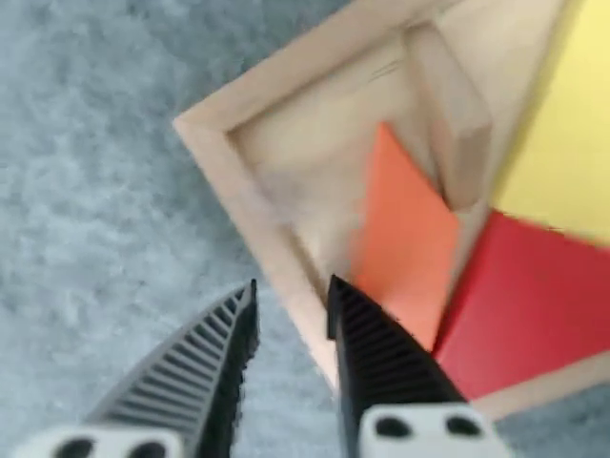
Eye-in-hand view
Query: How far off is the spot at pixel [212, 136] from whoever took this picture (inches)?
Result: 4.3 in
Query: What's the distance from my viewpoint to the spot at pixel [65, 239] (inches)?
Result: 5.1 in
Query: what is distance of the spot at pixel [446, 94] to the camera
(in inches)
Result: 3.7 in
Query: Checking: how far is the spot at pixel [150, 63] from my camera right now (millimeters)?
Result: 109 mm
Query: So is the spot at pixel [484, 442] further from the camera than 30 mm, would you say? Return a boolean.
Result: true
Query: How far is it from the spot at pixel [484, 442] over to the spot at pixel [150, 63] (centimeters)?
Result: 10.8 cm
